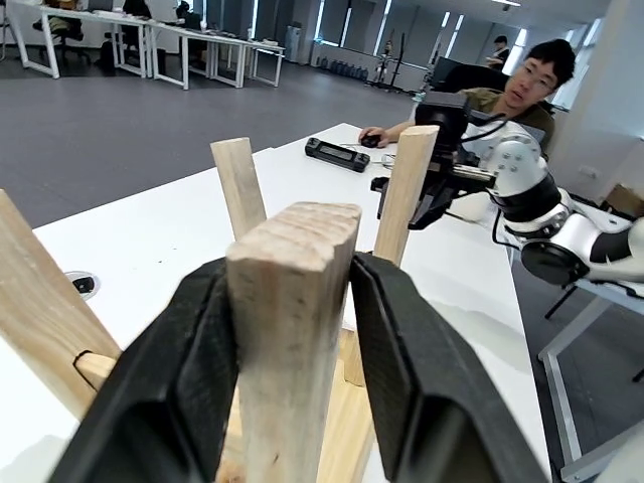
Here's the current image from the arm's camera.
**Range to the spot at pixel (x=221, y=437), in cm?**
7.1 centimetres

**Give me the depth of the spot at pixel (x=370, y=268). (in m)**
0.082 metres

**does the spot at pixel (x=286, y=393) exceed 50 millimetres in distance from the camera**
yes

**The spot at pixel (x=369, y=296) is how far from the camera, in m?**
0.076 metres

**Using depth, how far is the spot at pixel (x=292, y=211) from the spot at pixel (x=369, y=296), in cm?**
3.8 centimetres

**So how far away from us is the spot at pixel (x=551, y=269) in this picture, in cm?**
40.4 centimetres

